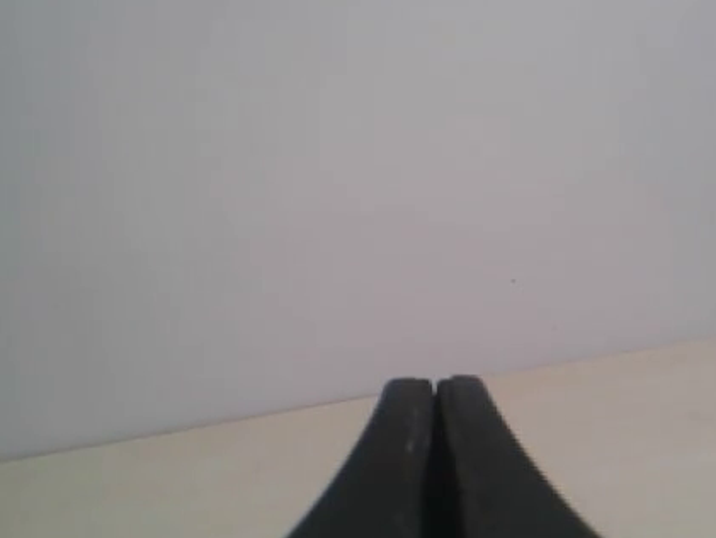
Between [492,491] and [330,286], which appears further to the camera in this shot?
[330,286]

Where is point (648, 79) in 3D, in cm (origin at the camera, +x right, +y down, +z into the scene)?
(22.1, -14.4, 61.5)

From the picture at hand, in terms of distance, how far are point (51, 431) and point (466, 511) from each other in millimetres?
718

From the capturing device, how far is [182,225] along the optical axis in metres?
0.668

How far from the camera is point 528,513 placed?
0.083m

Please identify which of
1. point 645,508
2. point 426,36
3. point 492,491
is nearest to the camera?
point 492,491

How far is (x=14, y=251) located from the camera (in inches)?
26.71

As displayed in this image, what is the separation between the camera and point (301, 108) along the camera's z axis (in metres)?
0.629

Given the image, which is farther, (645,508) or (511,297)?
(511,297)

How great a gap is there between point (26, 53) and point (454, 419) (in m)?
0.598

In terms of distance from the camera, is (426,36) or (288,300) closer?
(426,36)

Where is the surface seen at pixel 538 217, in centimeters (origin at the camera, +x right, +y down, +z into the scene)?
(14.4, -4.1, 66.0)

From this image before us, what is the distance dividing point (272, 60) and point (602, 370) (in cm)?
36.5

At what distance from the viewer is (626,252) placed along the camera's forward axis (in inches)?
26.45

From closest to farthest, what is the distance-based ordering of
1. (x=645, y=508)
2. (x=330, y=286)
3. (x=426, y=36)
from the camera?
(x=645, y=508) < (x=426, y=36) < (x=330, y=286)

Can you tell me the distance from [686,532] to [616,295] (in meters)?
0.239

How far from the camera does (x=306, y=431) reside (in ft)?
2.277

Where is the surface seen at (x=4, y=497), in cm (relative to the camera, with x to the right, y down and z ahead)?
(-26.6, 17.2, 68.0)

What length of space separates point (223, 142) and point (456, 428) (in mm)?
564

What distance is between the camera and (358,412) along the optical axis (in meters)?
0.710

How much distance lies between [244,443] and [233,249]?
15.7cm

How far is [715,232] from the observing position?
0.664 meters

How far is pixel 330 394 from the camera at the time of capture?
0.726 metres
